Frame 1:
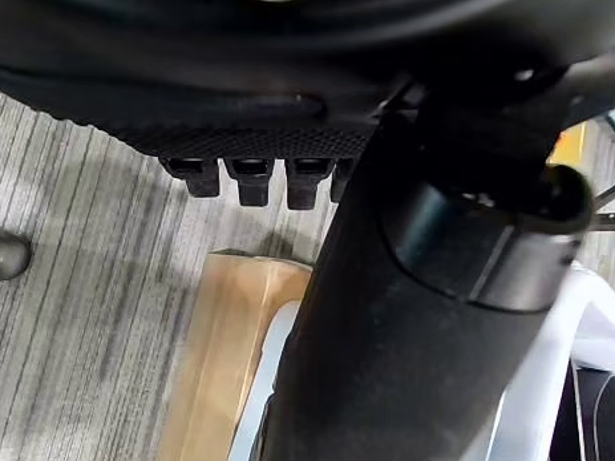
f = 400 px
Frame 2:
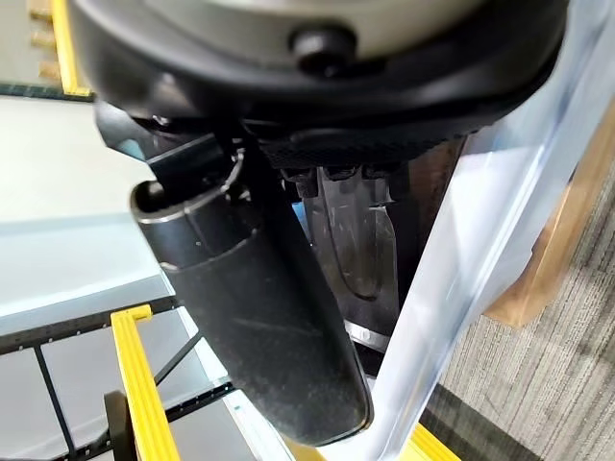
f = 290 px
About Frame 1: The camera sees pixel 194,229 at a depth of 61 cm.
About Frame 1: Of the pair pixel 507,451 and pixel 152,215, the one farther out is pixel 152,215.
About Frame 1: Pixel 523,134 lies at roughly 6 cm from the camera.
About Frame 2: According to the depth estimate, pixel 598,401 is 49 cm from the camera.
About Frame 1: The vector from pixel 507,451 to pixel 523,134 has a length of 24 cm.
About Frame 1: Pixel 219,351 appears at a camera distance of 52 cm.
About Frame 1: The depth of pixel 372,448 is 8 cm.
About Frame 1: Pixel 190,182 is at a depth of 18 cm.
